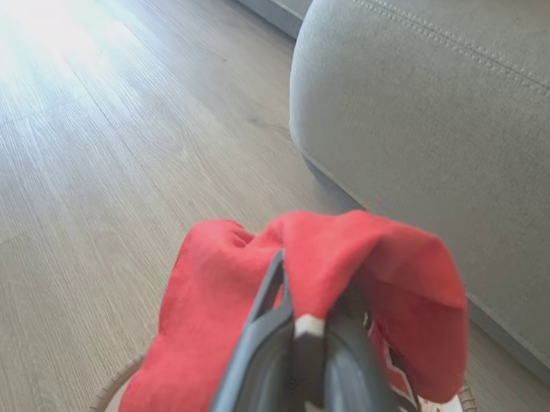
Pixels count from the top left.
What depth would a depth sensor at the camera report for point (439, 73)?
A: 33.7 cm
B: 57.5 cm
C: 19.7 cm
A
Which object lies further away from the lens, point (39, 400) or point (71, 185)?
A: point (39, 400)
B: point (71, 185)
B
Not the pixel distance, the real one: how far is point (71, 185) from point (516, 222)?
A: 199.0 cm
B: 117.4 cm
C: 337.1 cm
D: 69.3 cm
D
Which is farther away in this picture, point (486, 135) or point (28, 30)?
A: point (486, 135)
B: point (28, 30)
B
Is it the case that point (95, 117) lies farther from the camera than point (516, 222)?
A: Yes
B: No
A
